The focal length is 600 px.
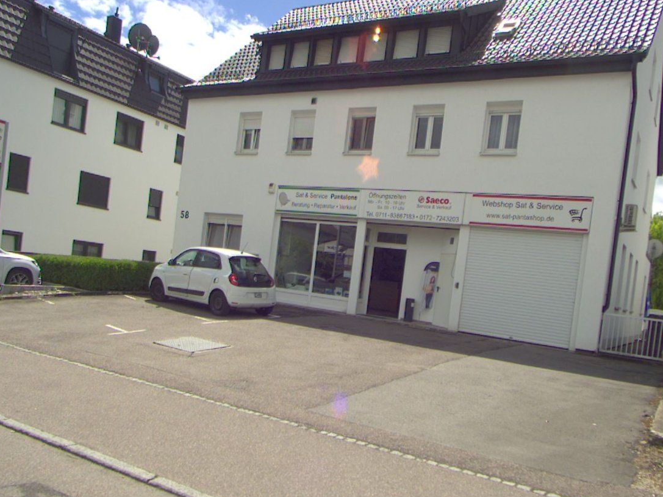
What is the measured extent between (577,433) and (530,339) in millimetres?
8668

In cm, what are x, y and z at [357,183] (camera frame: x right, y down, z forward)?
(75, -181, 1794)

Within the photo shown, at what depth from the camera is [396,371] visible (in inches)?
373

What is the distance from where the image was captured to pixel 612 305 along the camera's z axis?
15.8 metres

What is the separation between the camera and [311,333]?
12.9 meters

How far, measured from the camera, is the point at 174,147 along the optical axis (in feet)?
96.3

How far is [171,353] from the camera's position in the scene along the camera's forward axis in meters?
9.47

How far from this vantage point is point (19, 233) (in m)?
22.9

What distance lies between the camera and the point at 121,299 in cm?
1606

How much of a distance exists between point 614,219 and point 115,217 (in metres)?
20.4

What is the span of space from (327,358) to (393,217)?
773 centimetres

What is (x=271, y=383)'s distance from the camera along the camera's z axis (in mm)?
8020

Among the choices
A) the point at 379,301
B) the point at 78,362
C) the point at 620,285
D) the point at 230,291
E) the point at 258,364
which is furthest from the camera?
the point at 379,301

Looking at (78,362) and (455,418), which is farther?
(78,362)

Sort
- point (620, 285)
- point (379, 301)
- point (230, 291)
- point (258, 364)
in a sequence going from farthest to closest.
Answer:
point (379, 301)
point (620, 285)
point (230, 291)
point (258, 364)

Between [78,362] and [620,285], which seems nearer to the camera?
[78,362]

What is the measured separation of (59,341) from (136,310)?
14.7 feet

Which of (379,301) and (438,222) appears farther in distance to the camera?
(379,301)

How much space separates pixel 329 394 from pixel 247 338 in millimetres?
4119

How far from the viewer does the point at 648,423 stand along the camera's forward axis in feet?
24.2

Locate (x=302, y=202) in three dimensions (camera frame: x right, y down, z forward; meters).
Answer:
(-0.90, -1.36, 18.89)

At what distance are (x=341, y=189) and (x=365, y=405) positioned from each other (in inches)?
455

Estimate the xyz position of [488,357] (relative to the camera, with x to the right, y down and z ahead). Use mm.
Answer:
(3109, 2076, 11826)
